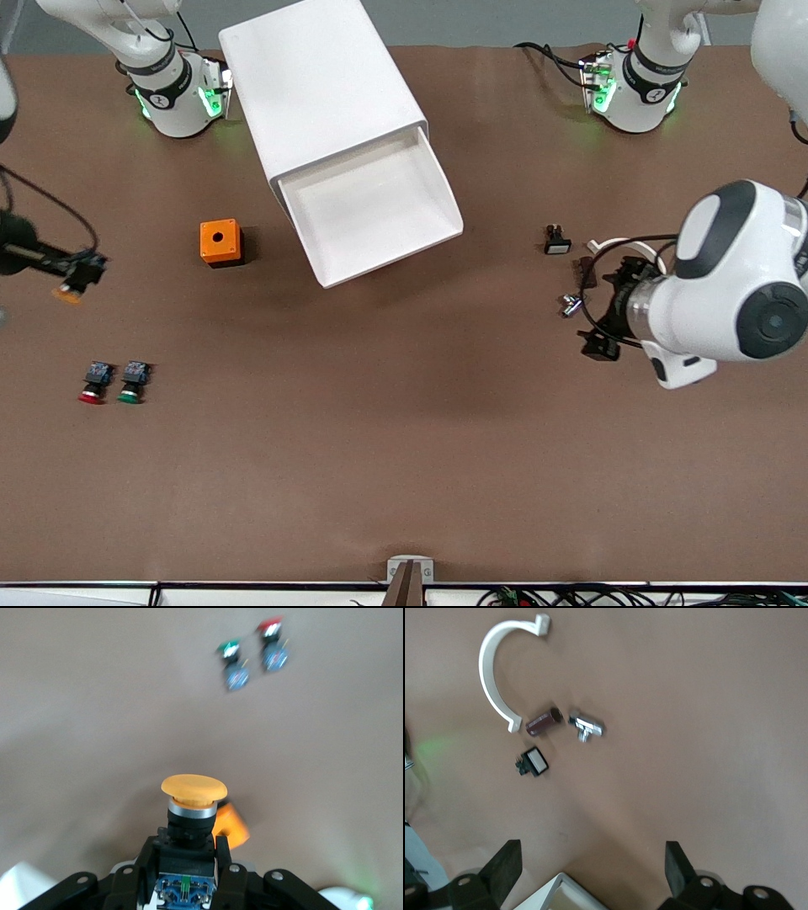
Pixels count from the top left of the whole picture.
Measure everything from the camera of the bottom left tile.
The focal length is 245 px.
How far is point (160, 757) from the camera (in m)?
0.512
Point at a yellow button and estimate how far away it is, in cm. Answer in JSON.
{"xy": [193, 787], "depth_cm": 14.7}
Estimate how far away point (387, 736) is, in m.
0.480
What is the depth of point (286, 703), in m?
0.466
